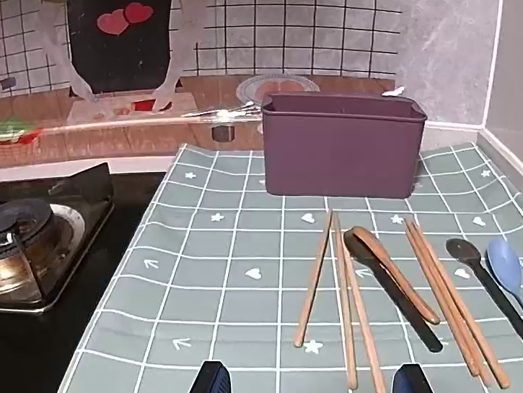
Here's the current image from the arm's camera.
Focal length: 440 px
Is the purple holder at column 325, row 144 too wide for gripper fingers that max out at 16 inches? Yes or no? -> No.
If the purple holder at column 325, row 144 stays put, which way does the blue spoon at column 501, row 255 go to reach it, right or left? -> Left.
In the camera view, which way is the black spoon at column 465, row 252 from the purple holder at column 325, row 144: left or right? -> Right.
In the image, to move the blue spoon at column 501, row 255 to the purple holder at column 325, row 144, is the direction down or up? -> Up.
